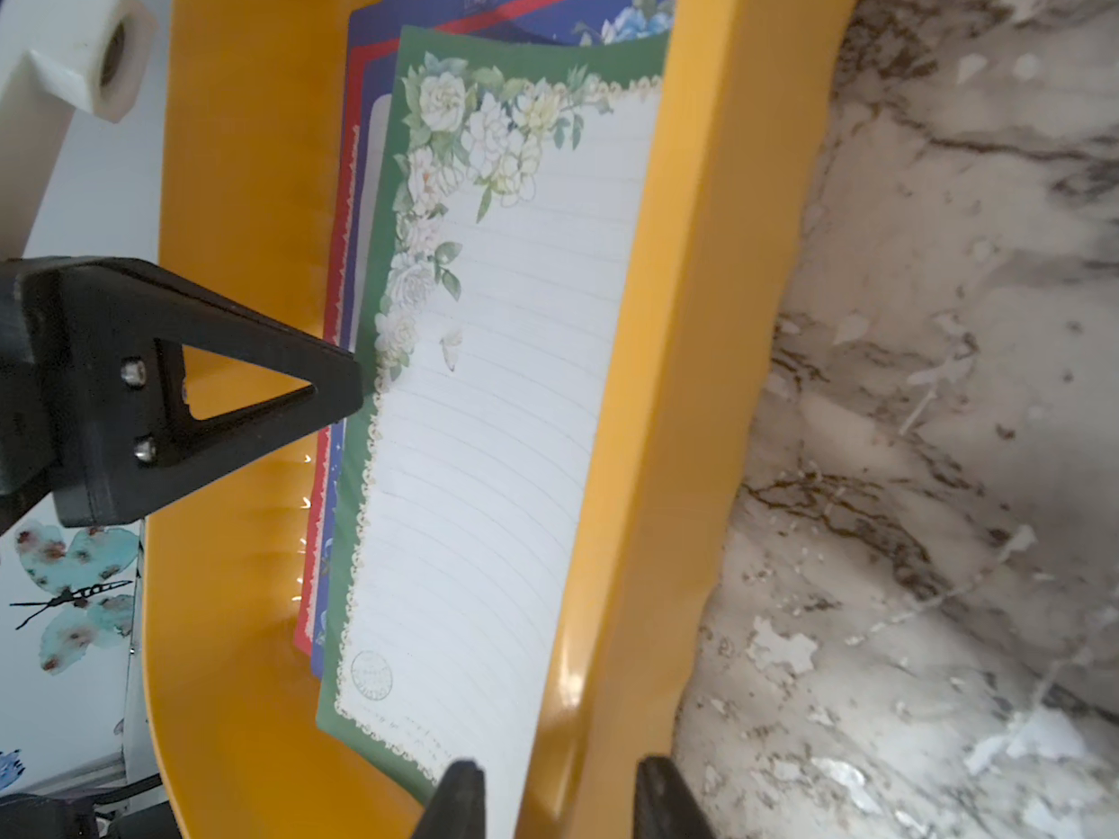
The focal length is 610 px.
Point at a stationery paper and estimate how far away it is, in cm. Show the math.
Pixel: (516, 126)
Edges: (417, 795), (533, 46)
Apparent size = sqrt((533 - 417)^2 + (795 - 46)^2) = 758 px
Actual size: about 22.0 cm
Depth = focal length * actual size / apparent size = 610 * 22.0 / 758 = 17.7 cm
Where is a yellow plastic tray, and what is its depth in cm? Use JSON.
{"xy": [295, 819], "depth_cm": 24.0}
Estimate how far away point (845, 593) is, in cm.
13.0
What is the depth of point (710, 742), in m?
0.153
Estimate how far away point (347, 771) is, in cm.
25.6
